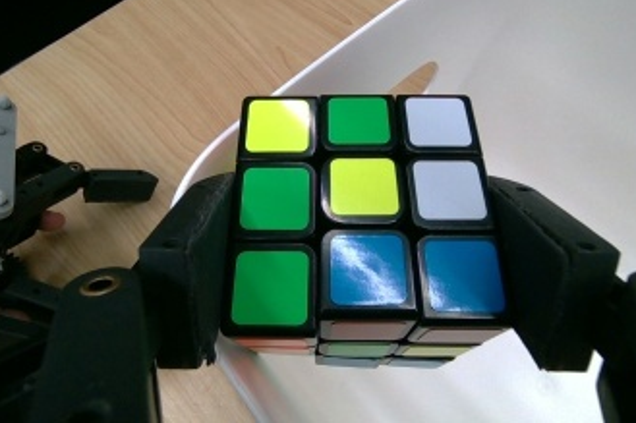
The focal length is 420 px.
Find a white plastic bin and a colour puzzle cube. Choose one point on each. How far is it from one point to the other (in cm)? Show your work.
White plastic bin: at (582, 45), depth ≈ 16.9 cm
Colour puzzle cube: at (366, 286), depth ≈ 8.2 cm
Difference in the image plane ≈ 12.4 cm
Depth difference = 16.9 - 8.2 = 8.7 cm
Distance = √(difference in the image plane² + depth difference²) = √(12.4² + 8.7²) = 15.1 cm
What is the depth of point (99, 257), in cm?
26.5
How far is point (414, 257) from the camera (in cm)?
8.6
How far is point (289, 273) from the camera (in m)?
0.085
